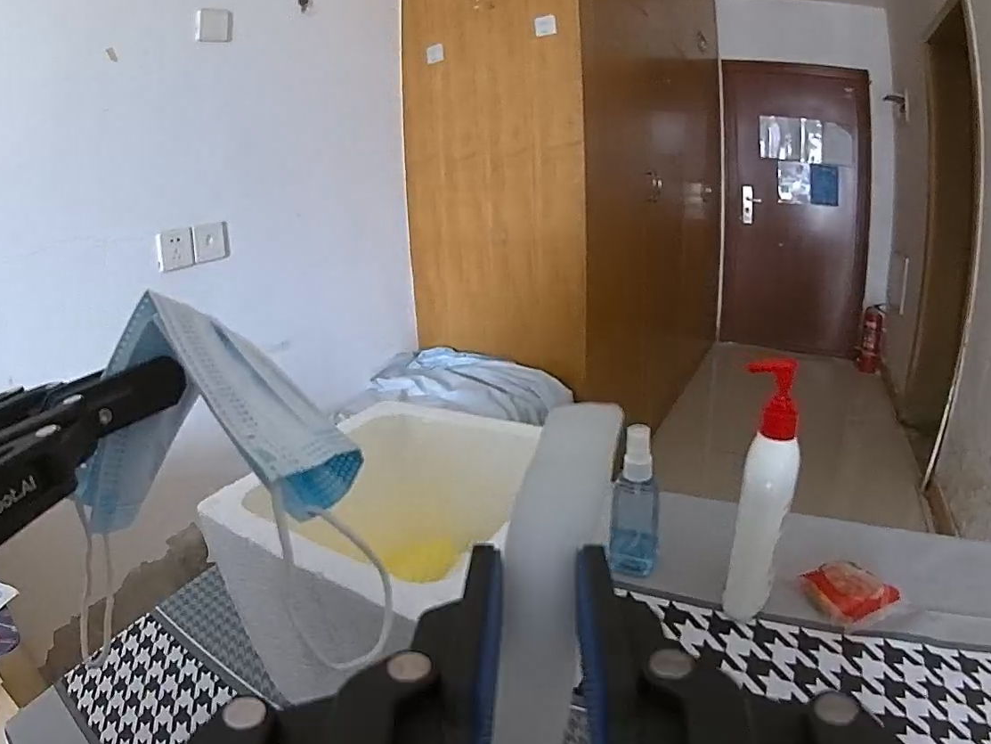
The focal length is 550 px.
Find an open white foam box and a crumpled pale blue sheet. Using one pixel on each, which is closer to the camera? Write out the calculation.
Open white foam box: at (252, 527), depth ≈ 23.9 cm
Crumpled pale blue sheet: at (466, 372), depth ≈ 157.2 cm
Depths: 23.9 < 157.2
Closer: open white foam box
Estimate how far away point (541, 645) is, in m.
0.118
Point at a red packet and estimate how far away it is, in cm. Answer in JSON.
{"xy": [848, 587], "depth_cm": 36.9}
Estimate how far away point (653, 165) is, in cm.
185.9
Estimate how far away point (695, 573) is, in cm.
44.1
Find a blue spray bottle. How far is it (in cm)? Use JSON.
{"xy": [635, 519], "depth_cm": 43.2}
